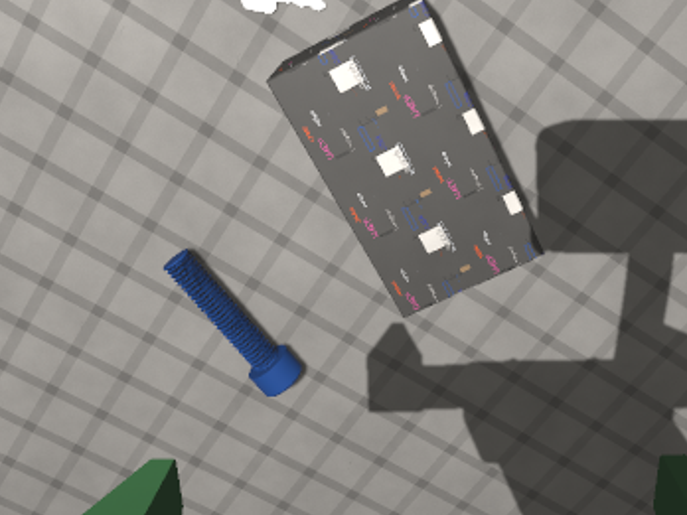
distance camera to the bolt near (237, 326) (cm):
47
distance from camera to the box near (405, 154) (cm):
38
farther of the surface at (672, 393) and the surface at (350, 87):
surface at (672, 393)
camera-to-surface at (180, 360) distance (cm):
51
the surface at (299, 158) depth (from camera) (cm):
45
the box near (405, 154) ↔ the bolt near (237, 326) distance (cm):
17
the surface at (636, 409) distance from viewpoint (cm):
51
